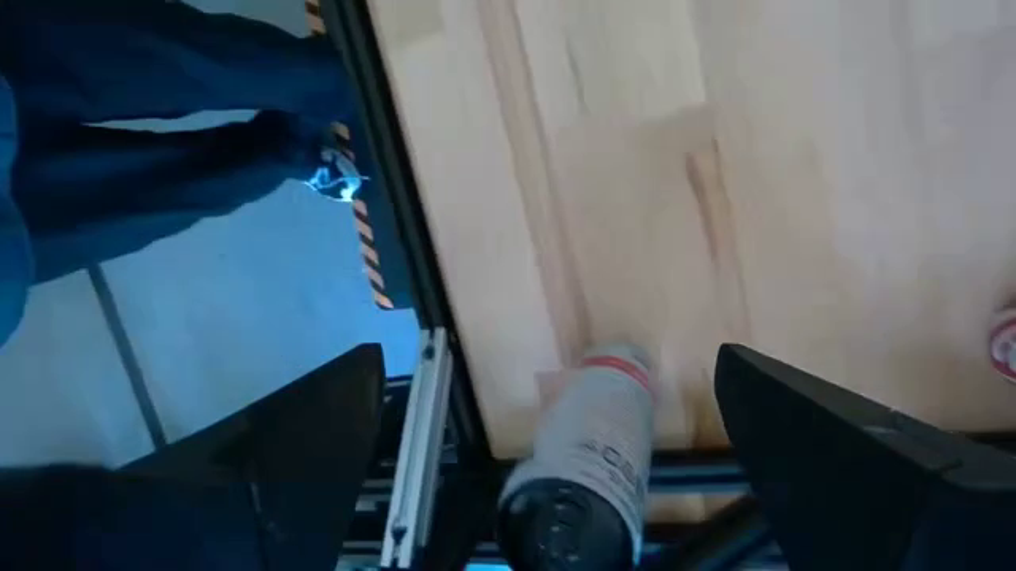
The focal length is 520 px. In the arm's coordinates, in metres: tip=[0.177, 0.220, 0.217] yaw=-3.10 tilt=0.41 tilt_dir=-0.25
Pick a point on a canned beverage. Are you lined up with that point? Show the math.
Canned beverage: at (573, 497)
Spot straight below the gripper: (669, 233)
Offset right in the picture ≈ -0.013 m
Offset up in the picture ≈ -0.079 m
Picture right, in the arm's axes = (cos(yaw), sin(yaw)) = (cos(-3.10), sin(-3.10)) = (-0.999, -0.042)
Picture up, in the arm's axes = (-sin(yaw), cos(yaw)) = (0.042, -0.999)
Move = offset right × picture right + offset up × picture up = -0.013 × (-0.999, -0.042) + (-0.079) × (0.042, -0.999) = (0.010, 0.079) m
New position = tip + move = (0.177, 0.220) + (0.010, 0.079) = (0.187, 0.299) m
Length of the move = √(0.010² + 0.079²) = 0.080 m
Lined up (within 0.02 m)? 0.080 ≥ 0.02, so no
